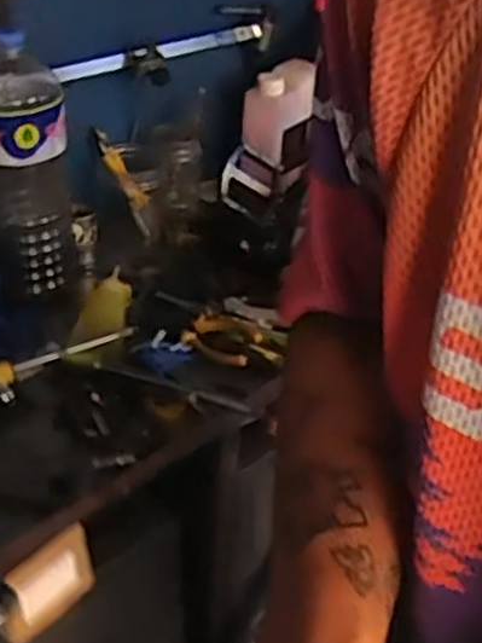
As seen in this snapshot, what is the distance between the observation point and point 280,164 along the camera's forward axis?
1176mm

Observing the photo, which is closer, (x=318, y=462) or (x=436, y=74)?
(x=436, y=74)

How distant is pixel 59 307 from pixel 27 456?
0.278m

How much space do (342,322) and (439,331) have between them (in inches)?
4.34

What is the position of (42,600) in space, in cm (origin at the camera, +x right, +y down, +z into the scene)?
(-17.5, 24.5, 72.5)

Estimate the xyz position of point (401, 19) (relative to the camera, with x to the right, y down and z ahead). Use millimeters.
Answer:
(51, -95, 261)

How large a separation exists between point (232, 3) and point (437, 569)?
964 mm

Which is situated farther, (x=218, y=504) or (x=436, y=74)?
(x=218, y=504)

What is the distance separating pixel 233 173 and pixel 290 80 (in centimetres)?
15.8

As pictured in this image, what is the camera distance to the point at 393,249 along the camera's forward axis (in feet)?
1.007

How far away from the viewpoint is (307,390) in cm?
41.0

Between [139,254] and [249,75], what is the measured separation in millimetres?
315

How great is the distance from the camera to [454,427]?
30.0 cm

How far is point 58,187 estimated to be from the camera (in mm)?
1013

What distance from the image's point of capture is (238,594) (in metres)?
1.031

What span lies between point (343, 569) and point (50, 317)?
716 mm

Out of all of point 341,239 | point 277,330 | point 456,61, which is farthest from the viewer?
point 277,330

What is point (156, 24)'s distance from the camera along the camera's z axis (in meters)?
1.052

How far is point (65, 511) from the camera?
0.695 m

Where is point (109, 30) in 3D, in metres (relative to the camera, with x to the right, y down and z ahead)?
(-0.165, -0.363, 1.007)

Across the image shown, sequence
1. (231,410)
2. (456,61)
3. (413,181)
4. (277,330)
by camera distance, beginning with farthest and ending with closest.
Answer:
(277,330)
(231,410)
(413,181)
(456,61)

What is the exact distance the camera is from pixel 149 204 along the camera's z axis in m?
1.112

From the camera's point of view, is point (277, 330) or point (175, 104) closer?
point (277, 330)
